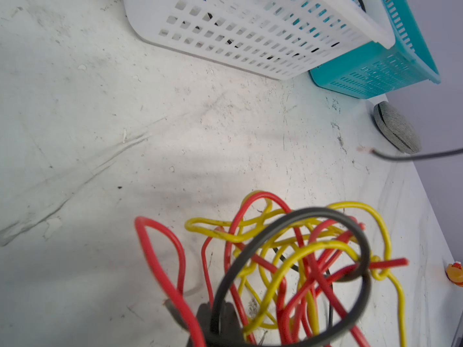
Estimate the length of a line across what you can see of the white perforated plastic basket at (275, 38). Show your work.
Physical size ≈ 21.8 cm
Edges: (145, 39), (394, 39)
Apparent size = 394 - 145 = 249 px
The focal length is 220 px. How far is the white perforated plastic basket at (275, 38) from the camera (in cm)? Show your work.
Distance = focal length * physical size / apparent size = 220 * 21.8 / 249 = 19.3 cm
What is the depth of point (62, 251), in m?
0.111
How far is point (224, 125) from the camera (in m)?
0.201
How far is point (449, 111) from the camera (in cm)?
52.5
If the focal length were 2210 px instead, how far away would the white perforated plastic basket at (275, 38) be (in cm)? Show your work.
Distance = focal length * physical size / apparent size = 2210 * 21.8 / 249 = 193.5 cm
